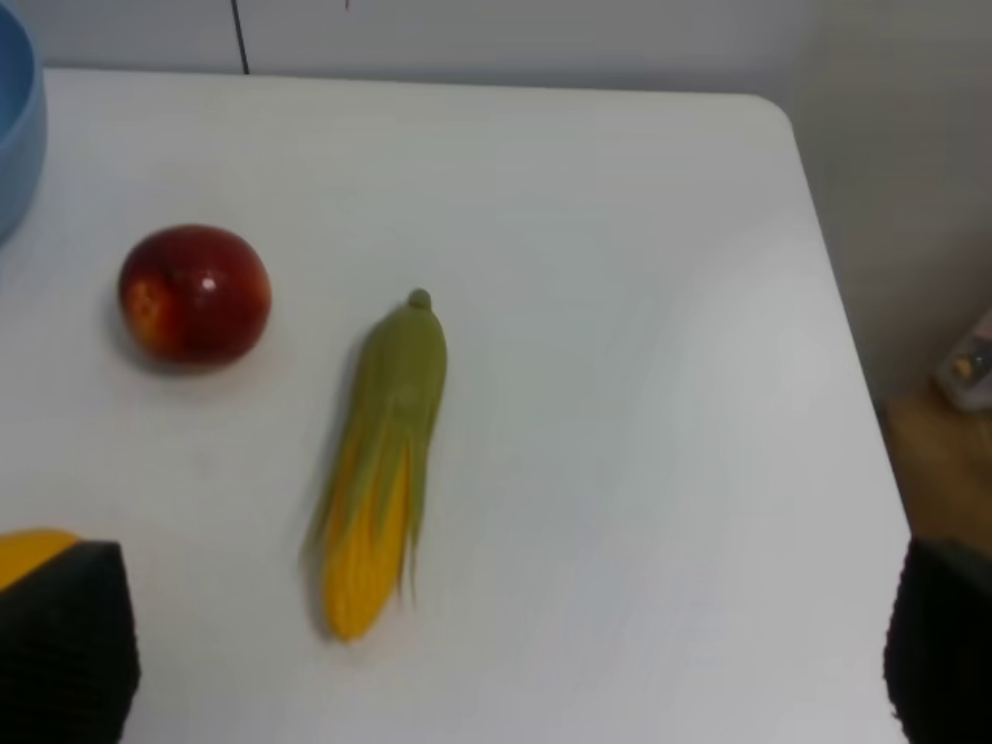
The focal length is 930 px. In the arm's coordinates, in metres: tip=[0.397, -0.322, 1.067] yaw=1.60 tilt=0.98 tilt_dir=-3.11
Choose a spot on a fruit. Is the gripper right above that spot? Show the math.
Fruit: at (194, 293)
Spot straight below the gripper: below the image
Error right in the image ~ -0.157 m
Error up in the image ~ 0.259 m
Image right, in the arm's axes = (cos(yaw), sin(yaw)) = (cos(1.60), sin(1.60)) = (-0.029, 1.000)
Image up, in the arm's axes = (-sin(yaw), cos(yaw)) = (-1.000, -0.029)
Move = error right * image right + error up * image up = -0.157 * (-0.029, 1.000) + 0.259 * (-1.000, -0.029) = (-0.254, -0.165) m
Target = tip + move = (0.397, -0.322) + (-0.254, -0.165) = (0.143, -0.487) m
Length of the move = sqrt((-0.254)**2 + (-0.165)**2) = 0.303 m
Lined up (within 0.02 m)? 0.303 >= 0.02, so no
